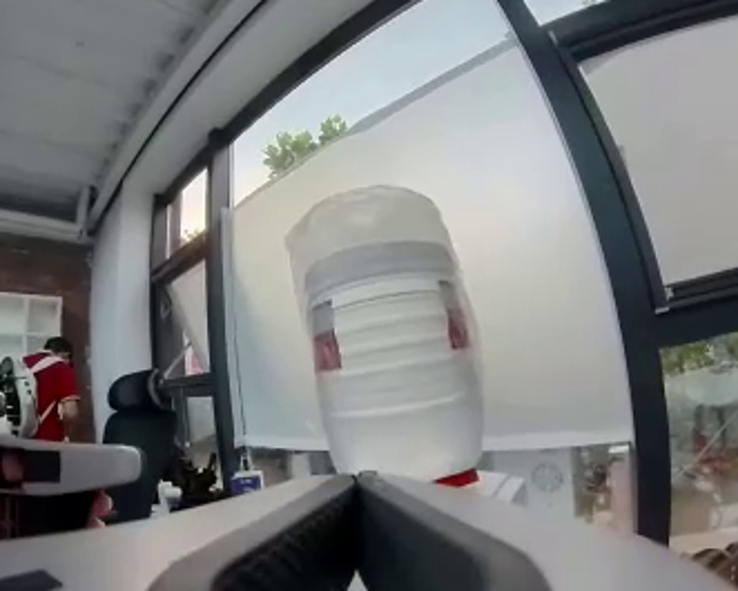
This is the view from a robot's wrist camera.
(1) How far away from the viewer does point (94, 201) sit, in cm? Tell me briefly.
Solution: Approximately 241.2 centimetres.
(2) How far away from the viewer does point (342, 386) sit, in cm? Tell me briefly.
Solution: Approximately 44.3 centimetres.
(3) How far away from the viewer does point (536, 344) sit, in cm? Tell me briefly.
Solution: Approximately 82.9 centimetres.
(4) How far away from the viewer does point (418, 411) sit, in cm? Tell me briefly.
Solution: Approximately 40.6 centimetres.
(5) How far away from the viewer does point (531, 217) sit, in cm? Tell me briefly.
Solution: Approximately 86.0 centimetres.
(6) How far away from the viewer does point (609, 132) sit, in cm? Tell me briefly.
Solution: Approximately 69.4 centimetres.
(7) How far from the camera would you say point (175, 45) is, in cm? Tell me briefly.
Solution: About 148.3 centimetres from the camera.
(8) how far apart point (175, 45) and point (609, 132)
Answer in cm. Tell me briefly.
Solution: It comes to 208.5 centimetres.
